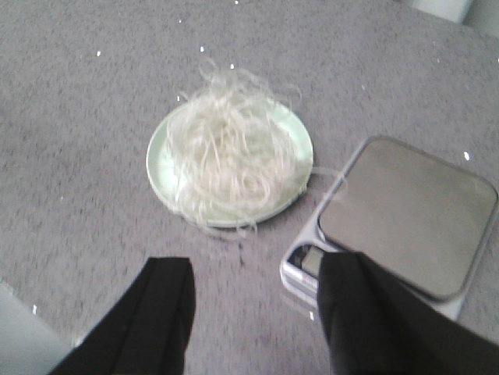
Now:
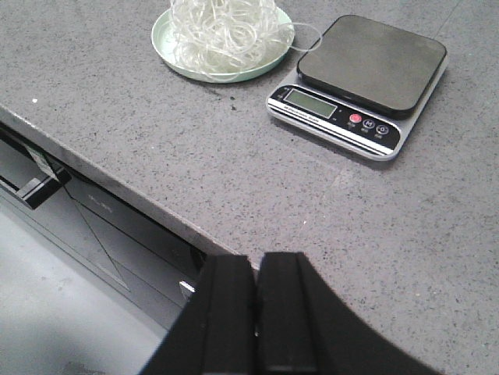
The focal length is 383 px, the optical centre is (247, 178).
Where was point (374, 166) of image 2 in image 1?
hidden
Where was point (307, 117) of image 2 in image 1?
hidden
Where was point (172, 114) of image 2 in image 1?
hidden
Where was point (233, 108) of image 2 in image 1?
[242, 263]
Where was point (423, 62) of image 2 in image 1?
[470, 216]
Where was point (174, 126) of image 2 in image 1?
hidden
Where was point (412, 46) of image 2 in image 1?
[455, 188]
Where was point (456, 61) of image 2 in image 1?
out of view
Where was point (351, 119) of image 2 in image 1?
hidden
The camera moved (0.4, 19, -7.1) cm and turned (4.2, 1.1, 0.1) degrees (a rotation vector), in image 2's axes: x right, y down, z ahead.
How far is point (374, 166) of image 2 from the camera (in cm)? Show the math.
Same point in image 1: hidden, so can't triangulate
Estimated depth ≈ 38.8 cm
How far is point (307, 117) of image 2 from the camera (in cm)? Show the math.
Same point in image 1: hidden, so can't triangulate
Estimated depth ≈ 40.1 cm
